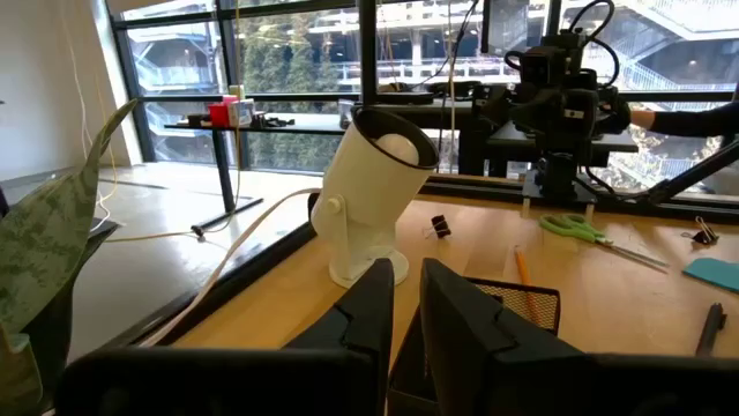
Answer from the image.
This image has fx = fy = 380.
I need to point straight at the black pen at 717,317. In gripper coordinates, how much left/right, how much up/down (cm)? Go 32.7 centimetres to the right and 16.6 centimetres down.
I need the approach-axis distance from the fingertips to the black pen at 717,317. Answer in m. 0.211 metres or so.
